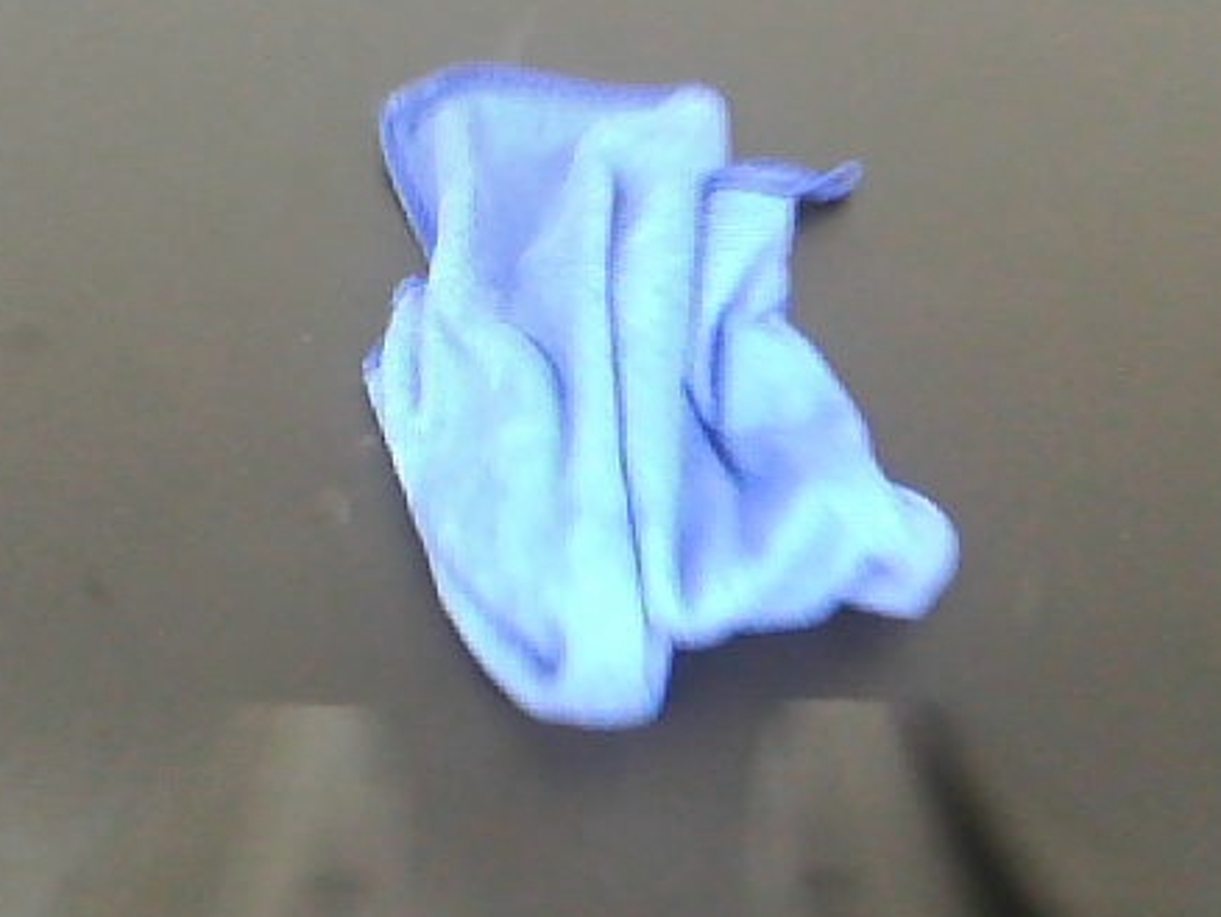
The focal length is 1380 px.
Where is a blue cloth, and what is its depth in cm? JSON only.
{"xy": [642, 478], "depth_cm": 30.4}
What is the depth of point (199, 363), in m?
0.370
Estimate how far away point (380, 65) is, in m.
0.424
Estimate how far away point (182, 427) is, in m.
0.361
